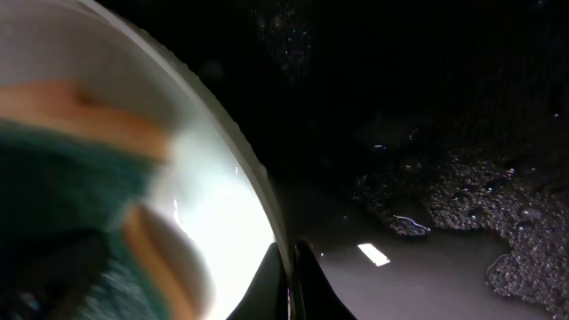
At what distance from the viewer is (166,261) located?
0.121m

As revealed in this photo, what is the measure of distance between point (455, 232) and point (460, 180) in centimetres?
1.7

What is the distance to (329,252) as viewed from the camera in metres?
0.098

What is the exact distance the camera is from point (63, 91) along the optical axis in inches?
4.06

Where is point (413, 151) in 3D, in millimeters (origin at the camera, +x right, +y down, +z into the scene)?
(35, -2, 77)

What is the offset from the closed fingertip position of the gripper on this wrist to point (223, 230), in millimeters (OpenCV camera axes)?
(-22, -8, 13)

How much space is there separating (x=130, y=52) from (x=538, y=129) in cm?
11.4

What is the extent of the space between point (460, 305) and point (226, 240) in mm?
82

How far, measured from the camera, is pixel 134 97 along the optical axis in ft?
0.317

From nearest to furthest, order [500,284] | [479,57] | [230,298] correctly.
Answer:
[479,57]
[500,284]
[230,298]

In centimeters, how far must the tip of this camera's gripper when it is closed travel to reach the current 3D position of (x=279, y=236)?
0.9

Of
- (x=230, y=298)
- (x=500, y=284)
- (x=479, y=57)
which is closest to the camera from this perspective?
(x=479, y=57)

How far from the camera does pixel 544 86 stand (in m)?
0.064

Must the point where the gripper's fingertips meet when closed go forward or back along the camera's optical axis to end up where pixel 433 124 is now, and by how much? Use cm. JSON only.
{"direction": "back", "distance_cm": 2.2}

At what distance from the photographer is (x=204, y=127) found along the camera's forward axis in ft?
0.307

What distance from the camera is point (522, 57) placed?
0.205ft

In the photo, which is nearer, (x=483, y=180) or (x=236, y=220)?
(x=483, y=180)

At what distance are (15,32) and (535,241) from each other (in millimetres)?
173

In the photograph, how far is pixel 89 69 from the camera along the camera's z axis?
0.319 ft

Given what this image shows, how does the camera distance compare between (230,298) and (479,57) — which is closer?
(479,57)

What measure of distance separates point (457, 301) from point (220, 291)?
0.286ft

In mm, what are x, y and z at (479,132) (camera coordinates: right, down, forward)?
(49, -6, 71)

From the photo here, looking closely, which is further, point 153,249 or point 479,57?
point 153,249

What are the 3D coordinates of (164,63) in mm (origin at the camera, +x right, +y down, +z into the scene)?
(-36, -29, 89)

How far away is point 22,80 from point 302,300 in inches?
4.88

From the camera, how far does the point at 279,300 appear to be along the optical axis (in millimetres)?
64

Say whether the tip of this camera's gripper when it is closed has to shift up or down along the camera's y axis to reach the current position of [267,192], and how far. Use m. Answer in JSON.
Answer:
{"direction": "up", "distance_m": 0.024}
